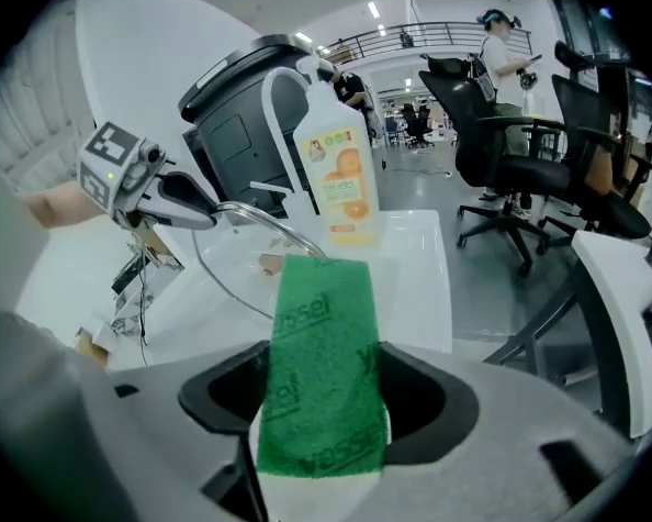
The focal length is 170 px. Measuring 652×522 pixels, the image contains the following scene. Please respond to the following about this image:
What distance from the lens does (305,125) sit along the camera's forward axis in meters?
0.19

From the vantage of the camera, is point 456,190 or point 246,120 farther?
point 456,190

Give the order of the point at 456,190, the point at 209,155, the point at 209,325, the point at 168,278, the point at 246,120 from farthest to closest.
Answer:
the point at 456,190 > the point at 168,278 > the point at 209,155 > the point at 246,120 > the point at 209,325

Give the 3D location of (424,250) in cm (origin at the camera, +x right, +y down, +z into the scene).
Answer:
(15.6, -1.8, 24.1)

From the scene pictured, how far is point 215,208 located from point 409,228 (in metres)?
0.32

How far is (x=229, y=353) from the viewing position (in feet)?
0.22

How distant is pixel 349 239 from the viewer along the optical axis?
0.938 feet

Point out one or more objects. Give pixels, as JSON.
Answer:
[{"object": "lid", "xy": [258, 261]}]

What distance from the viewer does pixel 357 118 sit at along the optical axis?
16.2cm

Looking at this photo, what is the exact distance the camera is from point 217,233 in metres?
0.60

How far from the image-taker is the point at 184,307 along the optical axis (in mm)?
379

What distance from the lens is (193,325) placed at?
331mm

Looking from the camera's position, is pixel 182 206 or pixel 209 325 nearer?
pixel 182 206

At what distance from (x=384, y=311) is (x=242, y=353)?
0.19 m

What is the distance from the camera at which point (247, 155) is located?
48.7cm

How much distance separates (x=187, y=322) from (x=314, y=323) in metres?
0.45

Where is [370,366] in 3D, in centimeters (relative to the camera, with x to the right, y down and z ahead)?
(2.5, 6.0, 8.3)

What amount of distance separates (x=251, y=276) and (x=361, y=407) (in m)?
0.45
